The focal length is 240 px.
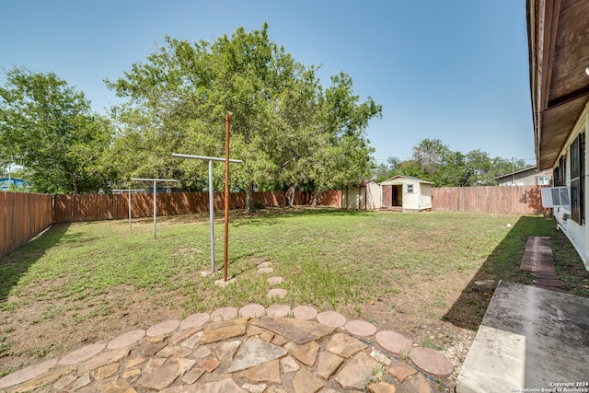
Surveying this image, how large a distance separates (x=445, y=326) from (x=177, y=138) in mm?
11304

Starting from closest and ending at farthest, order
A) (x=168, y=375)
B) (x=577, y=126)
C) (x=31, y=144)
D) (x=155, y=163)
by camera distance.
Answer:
1. (x=168, y=375)
2. (x=577, y=126)
3. (x=155, y=163)
4. (x=31, y=144)

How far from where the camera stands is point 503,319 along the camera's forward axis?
2.17 m

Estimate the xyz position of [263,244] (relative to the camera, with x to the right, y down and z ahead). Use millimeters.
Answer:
(-729, 1131, 5750)

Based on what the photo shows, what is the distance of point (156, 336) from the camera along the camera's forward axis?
222 centimetres

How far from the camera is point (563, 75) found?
2479 millimetres

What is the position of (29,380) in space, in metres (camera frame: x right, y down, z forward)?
(-1.88, 1.31, 1.73)

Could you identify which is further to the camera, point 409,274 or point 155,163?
point 155,163

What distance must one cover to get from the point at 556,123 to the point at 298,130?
8201mm

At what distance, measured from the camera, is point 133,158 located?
10203mm

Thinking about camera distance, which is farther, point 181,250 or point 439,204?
point 439,204

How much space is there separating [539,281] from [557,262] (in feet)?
4.36

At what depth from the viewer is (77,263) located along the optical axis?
4.52 metres

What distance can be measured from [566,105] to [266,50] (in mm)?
12821

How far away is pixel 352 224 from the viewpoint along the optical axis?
29.7 ft

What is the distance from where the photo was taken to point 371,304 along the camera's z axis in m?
2.72

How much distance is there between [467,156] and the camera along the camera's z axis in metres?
33.5

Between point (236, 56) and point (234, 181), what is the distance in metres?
7.14

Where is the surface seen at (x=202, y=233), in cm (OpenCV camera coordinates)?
(-286, 115, 759)

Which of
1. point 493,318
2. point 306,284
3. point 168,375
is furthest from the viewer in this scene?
point 306,284

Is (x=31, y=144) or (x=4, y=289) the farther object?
(x=31, y=144)

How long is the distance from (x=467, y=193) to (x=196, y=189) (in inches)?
748

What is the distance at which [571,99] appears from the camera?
3.18 m
